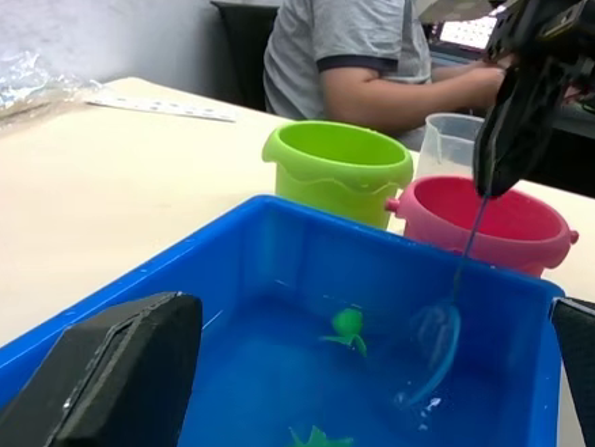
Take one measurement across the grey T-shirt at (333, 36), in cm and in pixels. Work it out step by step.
Real span ≈ 26.9 cm
Opposite edges: (271, 36), (424, 36)
Apparent span = 424 - 271 = 153 px
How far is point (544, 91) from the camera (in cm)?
26.3
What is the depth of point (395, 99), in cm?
86.3
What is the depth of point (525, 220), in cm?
30.7
